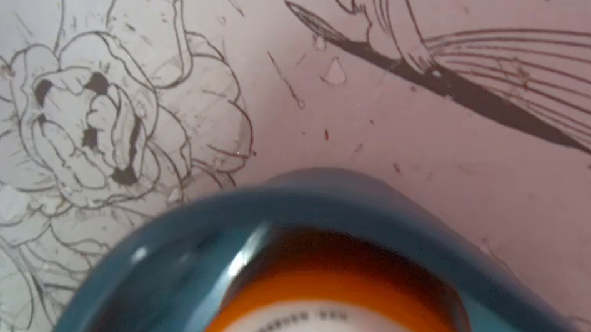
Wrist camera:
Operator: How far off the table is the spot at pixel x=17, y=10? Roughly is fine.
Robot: It's 0.00 m up.
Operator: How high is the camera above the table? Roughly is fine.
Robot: The camera is at 0.13 m.
